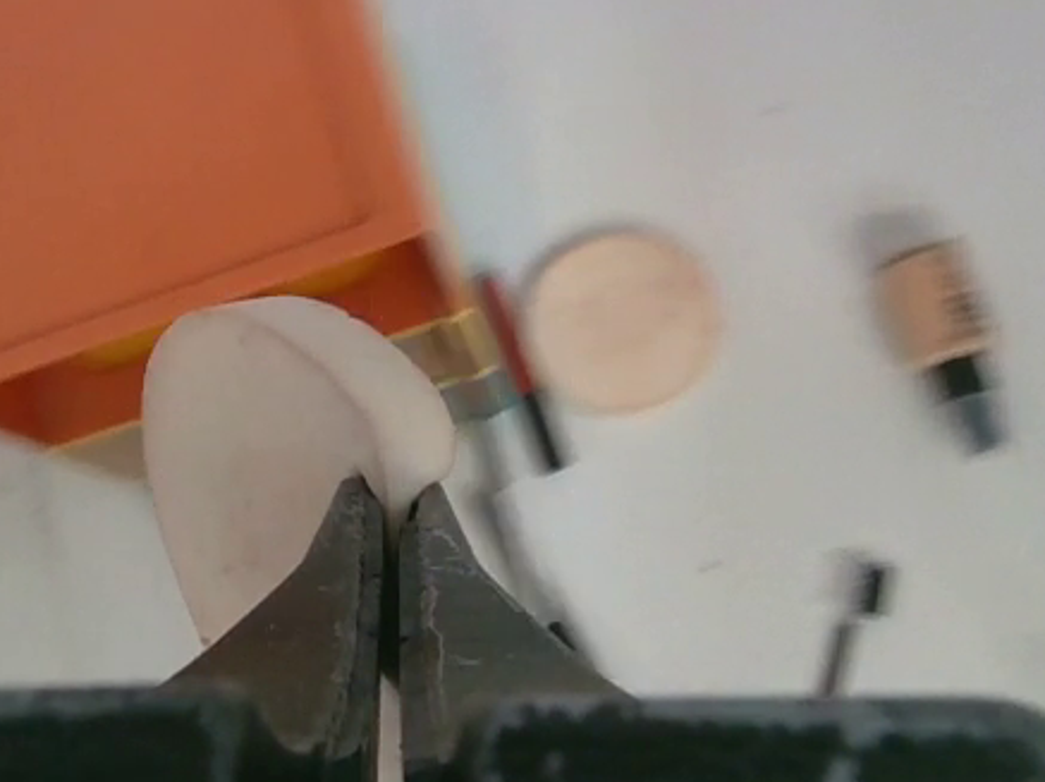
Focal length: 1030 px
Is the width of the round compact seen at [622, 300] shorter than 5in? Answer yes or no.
yes

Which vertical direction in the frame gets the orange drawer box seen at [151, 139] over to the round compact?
down

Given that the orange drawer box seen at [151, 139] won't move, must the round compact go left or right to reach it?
left

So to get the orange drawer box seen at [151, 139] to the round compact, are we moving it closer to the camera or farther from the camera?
farther

